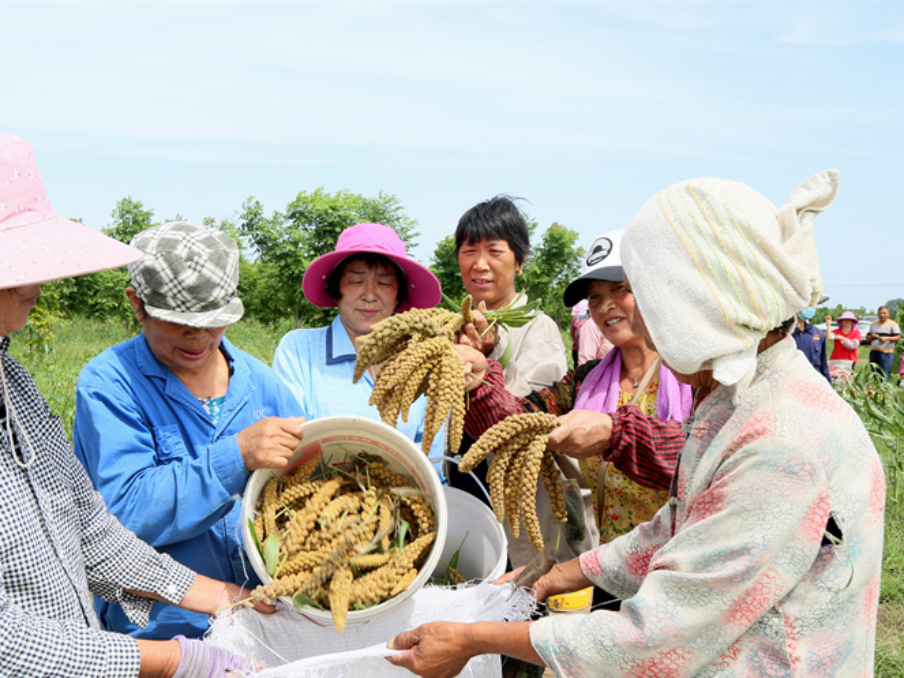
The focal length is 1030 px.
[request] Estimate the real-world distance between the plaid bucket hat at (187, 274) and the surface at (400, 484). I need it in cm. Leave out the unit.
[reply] 53.5
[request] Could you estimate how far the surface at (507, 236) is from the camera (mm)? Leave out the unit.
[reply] 2692
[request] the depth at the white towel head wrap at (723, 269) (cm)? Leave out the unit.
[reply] 129.7
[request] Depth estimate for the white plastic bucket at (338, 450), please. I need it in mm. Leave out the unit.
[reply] 1753
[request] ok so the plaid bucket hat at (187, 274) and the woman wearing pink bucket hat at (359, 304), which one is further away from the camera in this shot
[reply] woman wearing pink bucket hat
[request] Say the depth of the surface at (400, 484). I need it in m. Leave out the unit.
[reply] 1.718
